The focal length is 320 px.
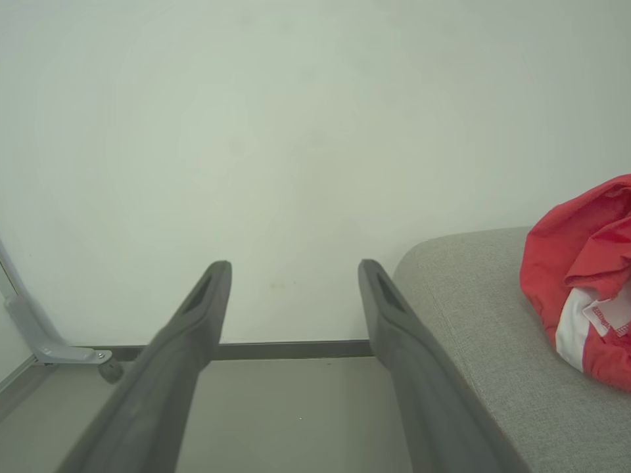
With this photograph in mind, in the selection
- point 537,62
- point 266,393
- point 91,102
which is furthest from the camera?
point 266,393

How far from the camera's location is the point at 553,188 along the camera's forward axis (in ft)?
1.852

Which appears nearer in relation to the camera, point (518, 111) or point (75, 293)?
point (518, 111)

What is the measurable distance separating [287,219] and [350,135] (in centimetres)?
19.1

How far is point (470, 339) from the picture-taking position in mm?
322

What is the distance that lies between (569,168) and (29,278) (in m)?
1.154

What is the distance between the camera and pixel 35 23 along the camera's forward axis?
0.526m

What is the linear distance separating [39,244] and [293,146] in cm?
62.0

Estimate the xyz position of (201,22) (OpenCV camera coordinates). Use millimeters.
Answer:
(-179, -334, 513)

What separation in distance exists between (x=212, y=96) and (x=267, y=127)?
0.105 m

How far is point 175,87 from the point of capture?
21.75 inches

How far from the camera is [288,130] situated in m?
0.565

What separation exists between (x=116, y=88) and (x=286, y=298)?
0.505 m

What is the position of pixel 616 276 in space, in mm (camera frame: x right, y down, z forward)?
(229, 30, 239)

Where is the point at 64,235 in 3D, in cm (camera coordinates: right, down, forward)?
(-55.0, -0.3, 67.8)

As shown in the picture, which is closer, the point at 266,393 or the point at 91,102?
the point at 91,102

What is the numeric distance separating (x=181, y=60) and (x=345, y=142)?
0.991 feet

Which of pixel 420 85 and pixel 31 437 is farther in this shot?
pixel 31 437

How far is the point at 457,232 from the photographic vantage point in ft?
1.997

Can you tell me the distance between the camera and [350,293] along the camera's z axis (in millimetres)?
683

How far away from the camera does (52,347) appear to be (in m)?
0.744

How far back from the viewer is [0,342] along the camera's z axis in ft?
2.214

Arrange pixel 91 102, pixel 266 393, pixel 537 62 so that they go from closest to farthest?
pixel 537 62
pixel 91 102
pixel 266 393
